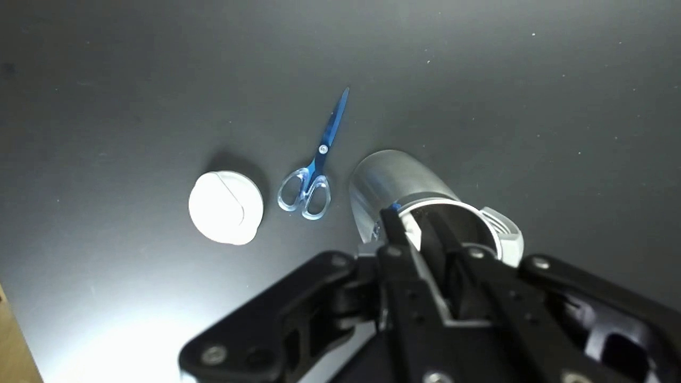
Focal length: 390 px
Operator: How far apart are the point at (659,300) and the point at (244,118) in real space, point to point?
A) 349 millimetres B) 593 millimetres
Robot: B) 593 millimetres
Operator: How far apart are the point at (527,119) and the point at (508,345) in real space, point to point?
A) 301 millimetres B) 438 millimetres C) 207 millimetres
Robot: B) 438 millimetres
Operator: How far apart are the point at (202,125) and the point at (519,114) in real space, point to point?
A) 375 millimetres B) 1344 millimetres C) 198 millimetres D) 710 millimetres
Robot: A) 375 millimetres
